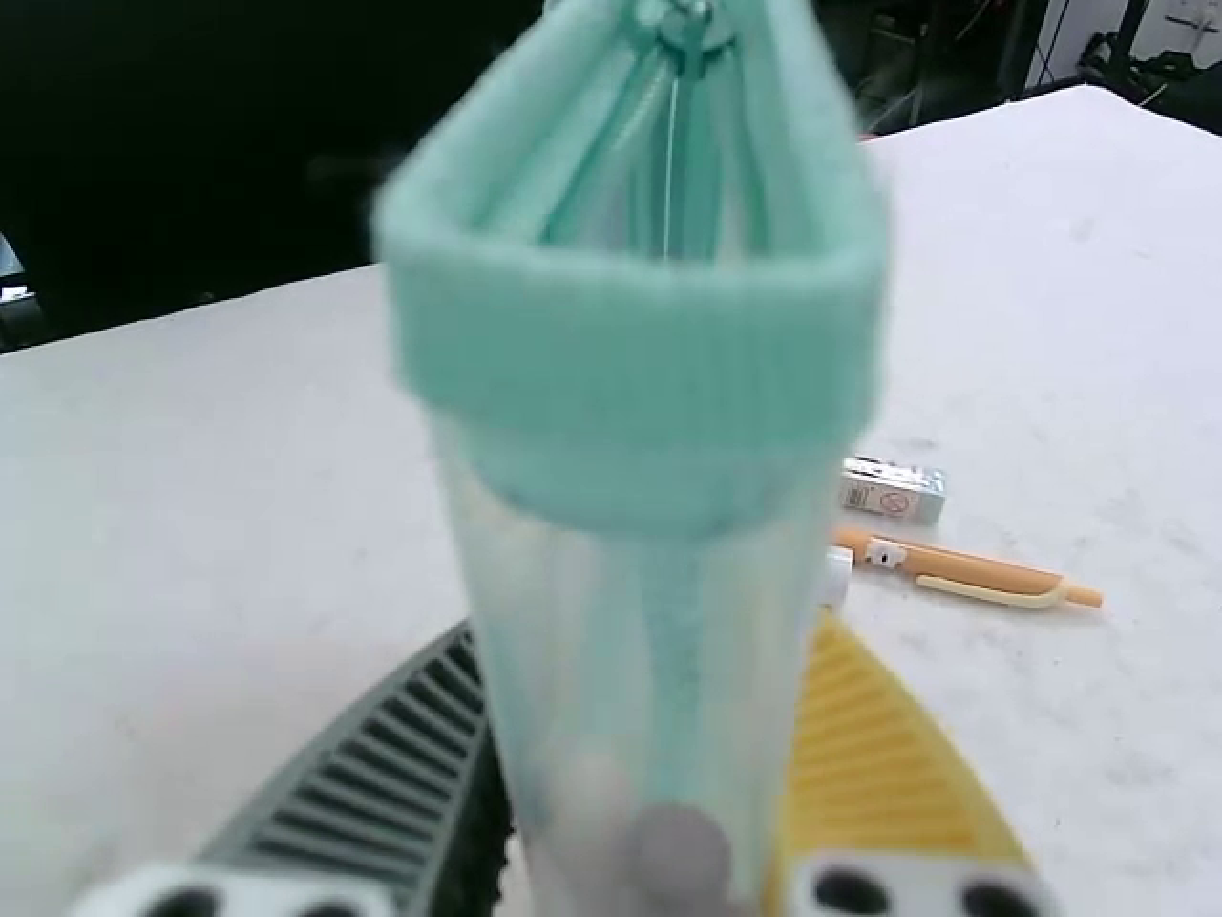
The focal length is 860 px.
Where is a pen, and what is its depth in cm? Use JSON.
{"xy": [965, 570], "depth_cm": 29.9}
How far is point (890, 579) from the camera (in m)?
0.31
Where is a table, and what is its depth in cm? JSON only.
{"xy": [189, 495], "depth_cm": 33.9}
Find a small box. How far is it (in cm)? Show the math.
Pixel: (890, 491)
Edge pixels: (888, 517), (897, 464)
Span in the image = √((897 − 888)² + (517 − 464)²) = 54 px
Physical span ≈ 2.0 cm
Depth = focal length × physical span ÷ span in the image = 860 × 2.0 ÷ 54 = 31.9 cm
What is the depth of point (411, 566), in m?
0.31
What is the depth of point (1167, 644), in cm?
28.4
